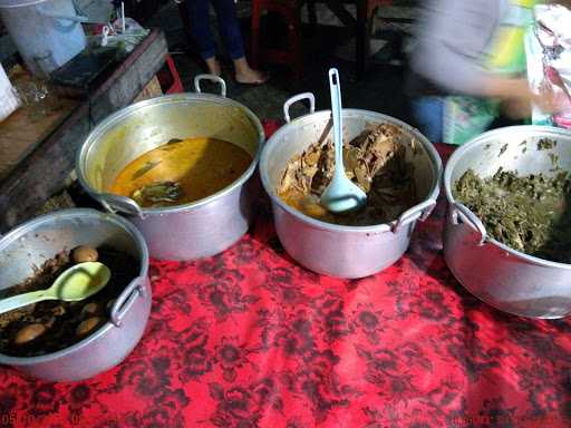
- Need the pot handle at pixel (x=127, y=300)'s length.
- ~8.6 cm
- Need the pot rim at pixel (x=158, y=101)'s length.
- ~36.9 cm
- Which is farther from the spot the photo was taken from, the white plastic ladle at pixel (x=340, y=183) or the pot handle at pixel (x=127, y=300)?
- the white plastic ladle
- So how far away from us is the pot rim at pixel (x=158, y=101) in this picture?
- ~130.4 cm
